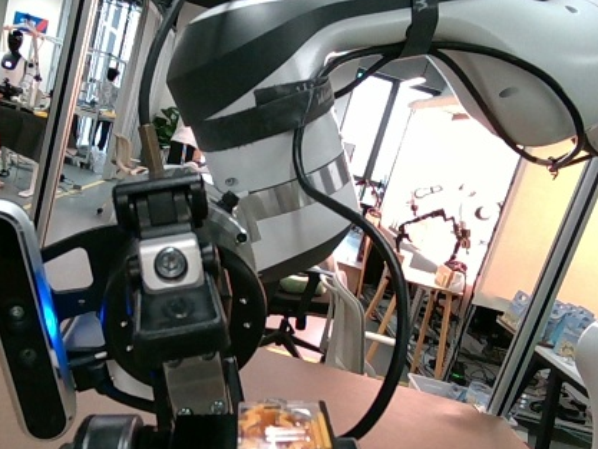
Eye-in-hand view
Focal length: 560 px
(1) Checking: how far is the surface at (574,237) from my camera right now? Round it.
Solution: Looks like 1.5 m.
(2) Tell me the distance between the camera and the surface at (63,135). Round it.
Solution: About 1.2 m.
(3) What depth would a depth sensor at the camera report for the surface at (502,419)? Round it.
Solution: 1.5 m, roughly.
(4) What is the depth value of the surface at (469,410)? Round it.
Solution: I'd estimate 1.5 m.
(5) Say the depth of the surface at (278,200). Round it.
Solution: The surface at (278,200) sits about 0.4 m away.
